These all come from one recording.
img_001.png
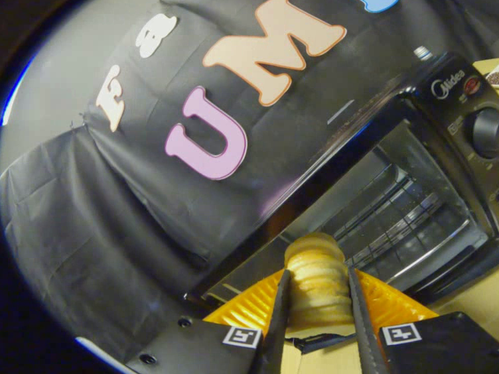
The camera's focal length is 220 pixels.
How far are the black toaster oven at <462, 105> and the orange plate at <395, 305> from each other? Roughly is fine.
13 cm

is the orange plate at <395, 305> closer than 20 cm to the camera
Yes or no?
Yes

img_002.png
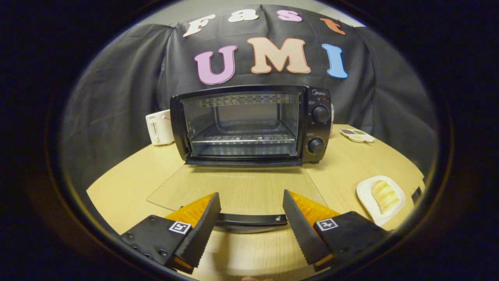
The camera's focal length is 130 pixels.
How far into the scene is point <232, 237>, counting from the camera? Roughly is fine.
14 cm

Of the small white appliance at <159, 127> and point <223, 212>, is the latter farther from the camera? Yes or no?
No

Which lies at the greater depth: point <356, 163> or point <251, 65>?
Point <251, 65>

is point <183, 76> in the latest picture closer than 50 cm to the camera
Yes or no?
No

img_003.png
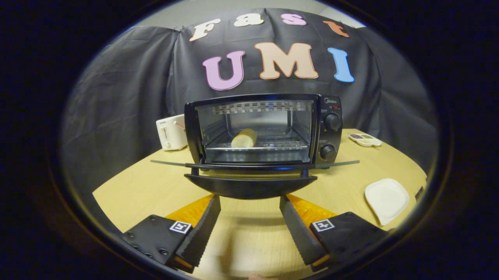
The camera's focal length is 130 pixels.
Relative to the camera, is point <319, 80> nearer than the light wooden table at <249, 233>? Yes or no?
No

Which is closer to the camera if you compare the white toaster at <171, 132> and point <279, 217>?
Point <279, 217>

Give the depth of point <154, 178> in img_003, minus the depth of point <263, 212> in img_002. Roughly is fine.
11 cm

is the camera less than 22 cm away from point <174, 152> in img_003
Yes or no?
No

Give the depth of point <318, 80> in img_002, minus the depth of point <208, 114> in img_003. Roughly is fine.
27 cm

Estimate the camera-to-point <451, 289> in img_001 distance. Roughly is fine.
11 cm

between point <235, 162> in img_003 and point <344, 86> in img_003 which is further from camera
Point <344, 86> in img_003

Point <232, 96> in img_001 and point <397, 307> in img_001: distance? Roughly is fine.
65 cm

